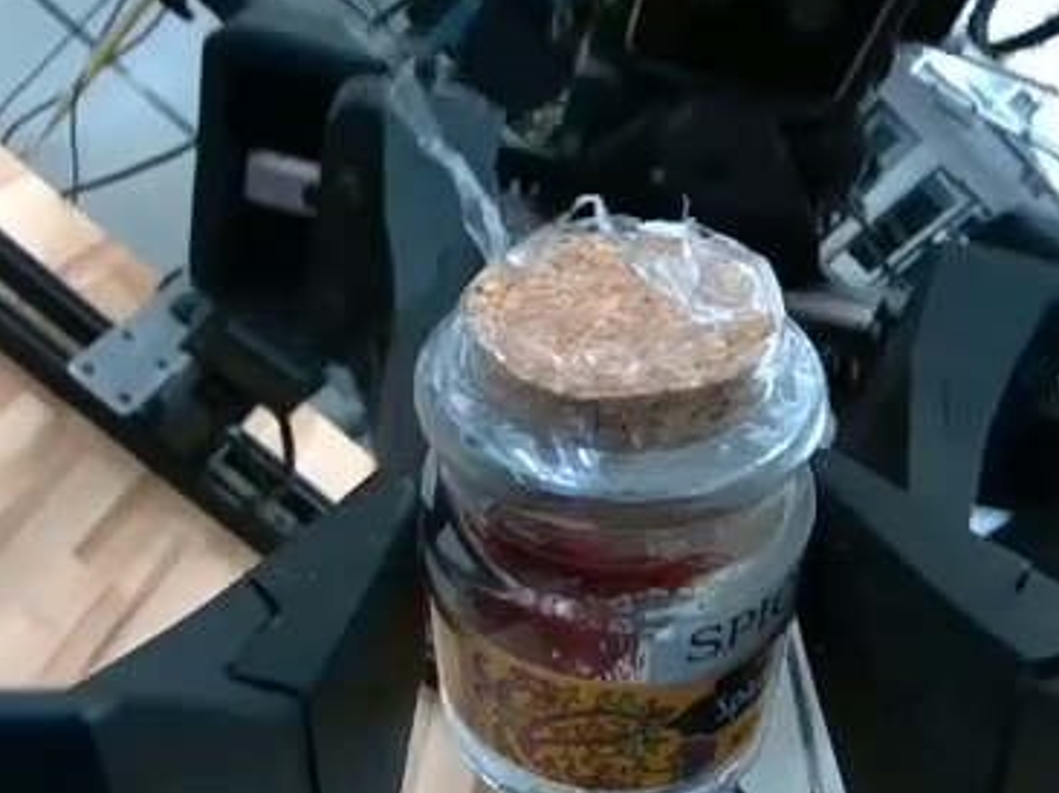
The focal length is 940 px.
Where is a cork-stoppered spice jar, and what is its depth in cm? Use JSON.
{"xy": [617, 369], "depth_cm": 7.8}
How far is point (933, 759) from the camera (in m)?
0.070
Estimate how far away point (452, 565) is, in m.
0.087
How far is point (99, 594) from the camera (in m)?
0.539
